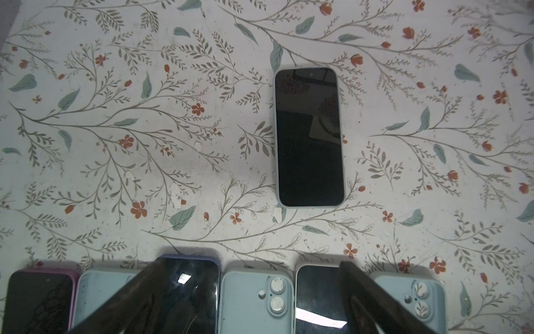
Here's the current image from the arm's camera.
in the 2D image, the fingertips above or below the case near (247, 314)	above
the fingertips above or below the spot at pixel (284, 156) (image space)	below
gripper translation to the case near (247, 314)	left 2 mm, then down 128 mm, then forward 47 mm
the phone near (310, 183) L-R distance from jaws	right 66 mm
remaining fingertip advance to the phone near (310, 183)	110 mm
